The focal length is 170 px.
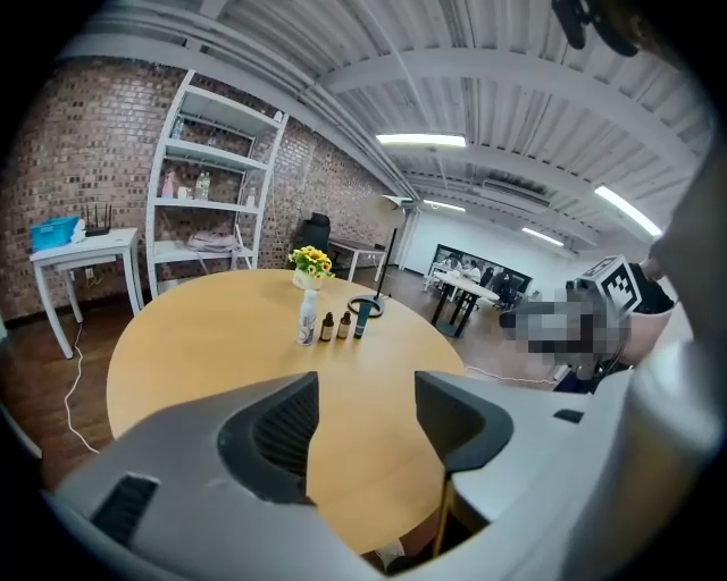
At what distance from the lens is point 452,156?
2.260 metres

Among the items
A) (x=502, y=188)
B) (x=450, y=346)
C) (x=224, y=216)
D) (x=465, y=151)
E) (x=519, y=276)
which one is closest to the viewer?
(x=450, y=346)

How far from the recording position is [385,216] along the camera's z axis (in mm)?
542

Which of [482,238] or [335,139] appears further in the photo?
[482,238]

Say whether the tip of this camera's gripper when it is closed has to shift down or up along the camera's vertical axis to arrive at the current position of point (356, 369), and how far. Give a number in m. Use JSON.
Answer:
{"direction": "down", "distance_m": 0.143}

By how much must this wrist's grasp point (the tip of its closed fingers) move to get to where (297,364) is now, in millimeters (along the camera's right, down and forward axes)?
(-160, 120, 228)

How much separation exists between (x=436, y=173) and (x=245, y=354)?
4905mm

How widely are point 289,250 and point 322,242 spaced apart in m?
0.553

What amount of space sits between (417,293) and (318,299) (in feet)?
11.740

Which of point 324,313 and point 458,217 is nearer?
point 324,313

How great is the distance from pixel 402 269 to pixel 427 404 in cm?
629.3

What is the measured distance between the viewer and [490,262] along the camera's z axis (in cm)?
475.9

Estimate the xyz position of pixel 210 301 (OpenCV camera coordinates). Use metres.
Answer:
(-0.489, 0.050, 0.427)

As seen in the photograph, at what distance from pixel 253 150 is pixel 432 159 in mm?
3373

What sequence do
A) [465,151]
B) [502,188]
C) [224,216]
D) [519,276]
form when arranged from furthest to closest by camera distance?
[519,276], [502,188], [465,151], [224,216]

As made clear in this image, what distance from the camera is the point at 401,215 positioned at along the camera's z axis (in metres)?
0.499

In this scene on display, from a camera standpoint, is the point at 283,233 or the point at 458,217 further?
the point at 458,217

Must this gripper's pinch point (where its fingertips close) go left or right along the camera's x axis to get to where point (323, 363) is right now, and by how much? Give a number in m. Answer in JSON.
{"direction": "left", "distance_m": 0.108}

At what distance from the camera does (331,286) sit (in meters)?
0.834

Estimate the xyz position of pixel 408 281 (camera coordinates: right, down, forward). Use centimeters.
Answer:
(116.1, -9.3, 475.8)

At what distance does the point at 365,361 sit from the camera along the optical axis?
407 millimetres

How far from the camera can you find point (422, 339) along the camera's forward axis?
0.575 m

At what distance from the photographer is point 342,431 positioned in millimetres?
228

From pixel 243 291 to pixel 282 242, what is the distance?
7.130 ft

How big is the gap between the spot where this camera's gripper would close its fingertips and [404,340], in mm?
466

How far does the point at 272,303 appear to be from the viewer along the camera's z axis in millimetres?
534

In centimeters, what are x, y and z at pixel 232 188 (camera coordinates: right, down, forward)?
(-156.0, -111.8, 152.8)
